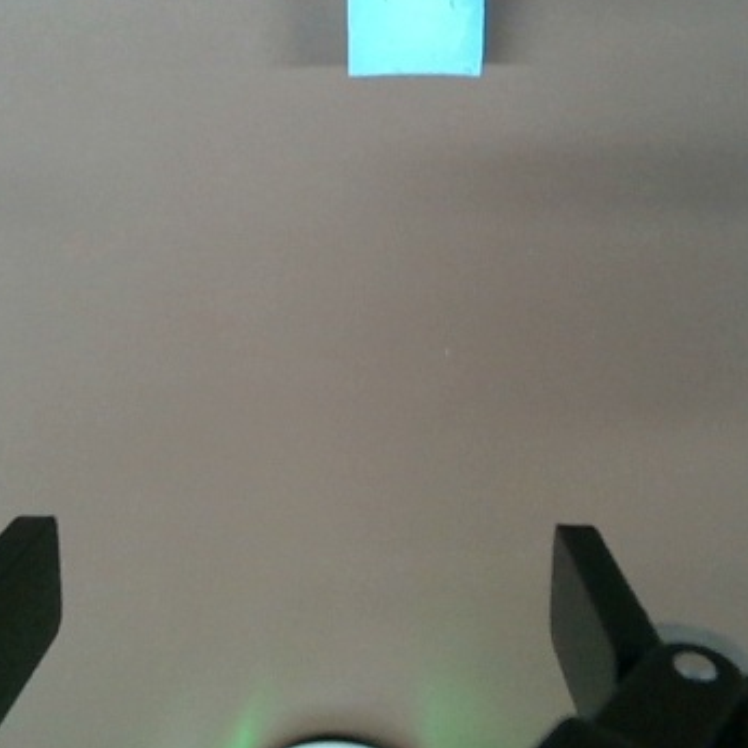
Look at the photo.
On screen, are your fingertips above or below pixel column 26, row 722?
In the shot, the fingertips are above pixel column 26, row 722.

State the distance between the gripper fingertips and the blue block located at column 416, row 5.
That's about 267mm.

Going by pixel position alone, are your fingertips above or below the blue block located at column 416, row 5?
The fingertips appear below the blue block located at column 416, row 5 in the image.

